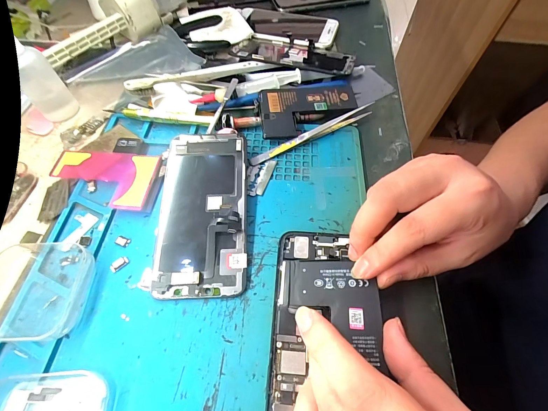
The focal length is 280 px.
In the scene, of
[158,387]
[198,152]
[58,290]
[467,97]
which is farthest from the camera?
[467,97]

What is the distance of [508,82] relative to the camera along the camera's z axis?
3.663 feet

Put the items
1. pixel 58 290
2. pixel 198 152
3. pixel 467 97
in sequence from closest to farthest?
pixel 58 290
pixel 198 152
pixel 467 97

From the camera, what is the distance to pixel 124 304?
192 millimetres

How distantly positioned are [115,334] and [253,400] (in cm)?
9.9

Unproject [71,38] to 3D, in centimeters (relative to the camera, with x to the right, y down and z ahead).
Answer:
(-26.2, -21.7, 36.0)

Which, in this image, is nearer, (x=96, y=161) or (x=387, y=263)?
(x=387, y=263)

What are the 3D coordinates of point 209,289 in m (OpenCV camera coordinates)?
(-0.045, 0.059, 0.195)

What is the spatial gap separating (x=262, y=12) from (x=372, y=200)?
0.354 metres

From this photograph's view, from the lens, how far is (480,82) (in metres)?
1.108

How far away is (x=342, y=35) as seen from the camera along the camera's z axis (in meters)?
0.356

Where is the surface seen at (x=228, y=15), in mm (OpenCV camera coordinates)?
(-60, -249, 364)

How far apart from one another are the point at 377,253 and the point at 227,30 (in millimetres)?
337

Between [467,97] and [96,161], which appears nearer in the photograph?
[96,161]

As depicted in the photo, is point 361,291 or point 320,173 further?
point 320,173

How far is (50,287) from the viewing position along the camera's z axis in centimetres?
19.3

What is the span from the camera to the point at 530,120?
306mm

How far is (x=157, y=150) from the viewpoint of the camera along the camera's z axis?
0.262m

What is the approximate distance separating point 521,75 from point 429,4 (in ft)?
1.827

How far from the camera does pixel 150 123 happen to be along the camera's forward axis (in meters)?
0.274

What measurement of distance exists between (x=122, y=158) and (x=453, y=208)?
0.259 m

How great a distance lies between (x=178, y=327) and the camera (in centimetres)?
18.5

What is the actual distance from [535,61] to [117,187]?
59.20 inches
